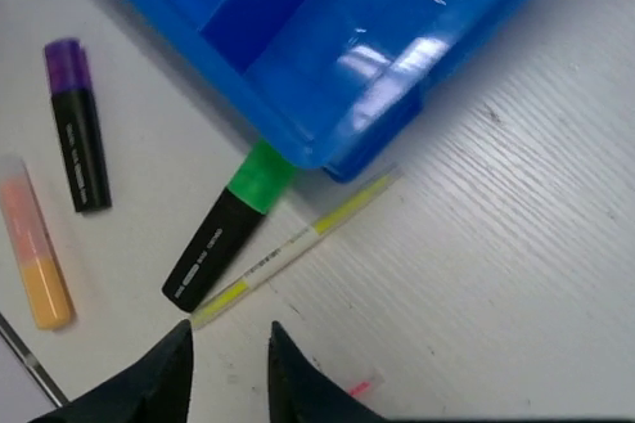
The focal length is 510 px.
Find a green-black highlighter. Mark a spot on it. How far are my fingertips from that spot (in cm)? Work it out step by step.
Where the fingertips would meet: pixel (229, 332), depth ≈ 14.9 cm
Green-black highlighter: pixel (264, 178), depth ≈ 26.5 cm
Forward = object depth − fingertip depth = 26.5 − 14.9 = 11.6 cm
Right of the fingertips ≈ 1.3 cm
Down from the fingertips ≈ -6.8 cm
Straight-line distance = √(forward² + right² + down²) = √(11.6² + 1.3² + (-6.8)²) = 13.5 cm
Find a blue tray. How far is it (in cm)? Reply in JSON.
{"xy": [329, 50], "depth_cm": 25.9}
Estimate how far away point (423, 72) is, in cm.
17.1
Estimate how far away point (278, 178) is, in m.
0.27
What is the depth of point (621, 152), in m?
0.22
